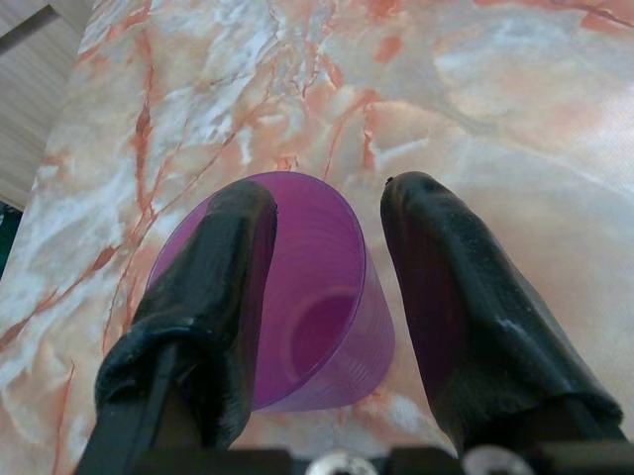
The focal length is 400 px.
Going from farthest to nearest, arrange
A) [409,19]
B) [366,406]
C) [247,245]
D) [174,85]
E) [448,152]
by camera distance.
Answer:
[174,85] → [409,19] → [448,152] → [366,406] → [247,245]

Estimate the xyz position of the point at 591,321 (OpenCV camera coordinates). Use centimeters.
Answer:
(10.2, 3.2, 14.5)

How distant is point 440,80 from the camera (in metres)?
0.239

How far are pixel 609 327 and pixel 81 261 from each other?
322mm

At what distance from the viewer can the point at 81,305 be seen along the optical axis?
0.275m

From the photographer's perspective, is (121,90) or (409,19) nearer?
(409,19)

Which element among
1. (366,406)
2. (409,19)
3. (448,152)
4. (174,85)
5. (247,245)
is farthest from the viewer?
(174,85)

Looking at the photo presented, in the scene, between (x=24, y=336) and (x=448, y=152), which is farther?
(x=24, y=336)

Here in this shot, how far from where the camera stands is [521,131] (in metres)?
0.199

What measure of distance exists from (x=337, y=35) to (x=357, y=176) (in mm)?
144

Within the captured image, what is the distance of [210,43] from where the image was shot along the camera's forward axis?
389 millimetres

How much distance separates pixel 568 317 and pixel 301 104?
209 millimetres

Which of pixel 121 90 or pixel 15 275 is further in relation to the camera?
pixel 121 90

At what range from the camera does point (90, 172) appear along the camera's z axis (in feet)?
1.183

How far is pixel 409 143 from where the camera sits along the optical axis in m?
0.224

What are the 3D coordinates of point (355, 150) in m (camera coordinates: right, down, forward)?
(0.024, -0.049, 0.239)

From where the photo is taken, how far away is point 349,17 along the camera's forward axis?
312 mm

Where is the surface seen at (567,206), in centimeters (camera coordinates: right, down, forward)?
(10.9, -1.1, 17.0)

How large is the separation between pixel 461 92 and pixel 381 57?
7.0 centimetres

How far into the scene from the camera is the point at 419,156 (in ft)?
0.711

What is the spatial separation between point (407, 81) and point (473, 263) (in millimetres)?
215

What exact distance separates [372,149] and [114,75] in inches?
14.05

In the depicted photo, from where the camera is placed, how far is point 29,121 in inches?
37.44
